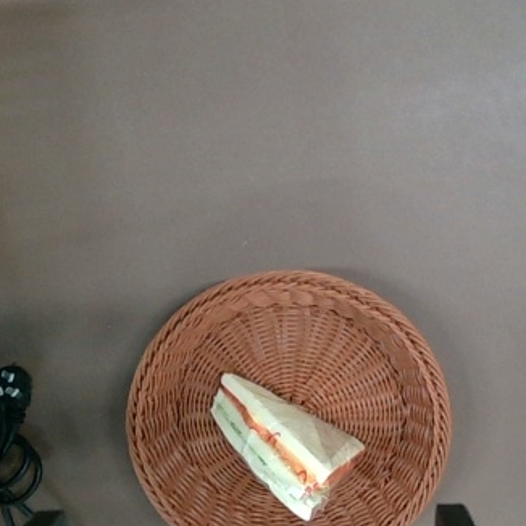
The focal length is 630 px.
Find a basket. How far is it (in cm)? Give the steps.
Pixel: (308, 334)
Edge pixels: (126, 421), (450, 421)
Size in pixels = 450 - 126 = 324 px
True size ~ 29.2 cm
Depth = focal length * true size / size in pixels = 630 * 29.2 / 324 = 56.8 cm
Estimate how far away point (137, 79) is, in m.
0.552
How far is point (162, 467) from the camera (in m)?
0.586
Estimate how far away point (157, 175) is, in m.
0.569
